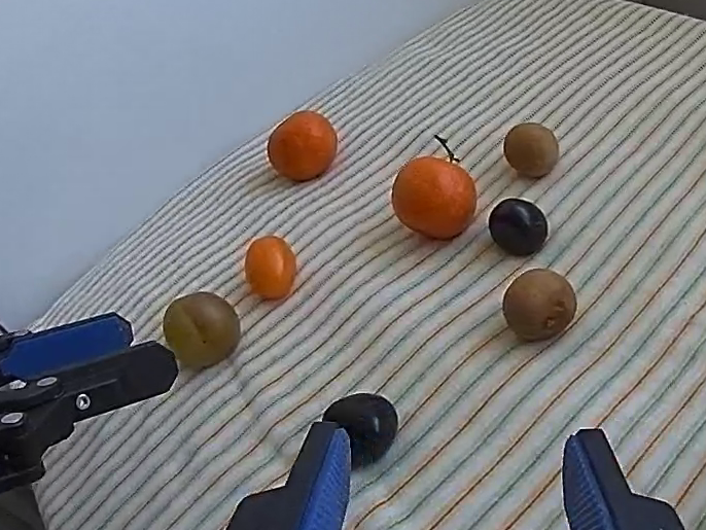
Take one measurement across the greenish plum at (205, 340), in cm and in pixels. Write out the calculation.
Actual size ≈ 3.2 cm
Edges: (189, 294), (215, 366)
Apparent size = √((215 − 189)² + (366 − 294)²) = 77 px
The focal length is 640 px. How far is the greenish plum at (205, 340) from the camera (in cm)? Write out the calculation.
Depth = focal length × actual size ÷ apparent size = 640 × 3.2 ÷ 77 = 26.6 cm
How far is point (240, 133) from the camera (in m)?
0.390
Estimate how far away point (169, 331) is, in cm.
24.9
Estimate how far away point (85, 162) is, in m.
0.330
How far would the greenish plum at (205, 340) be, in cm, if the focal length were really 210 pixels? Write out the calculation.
Depth = focal length × actual size ÷ apparent size = 210 × 3.2 ÷ 77 = 8.7 cm
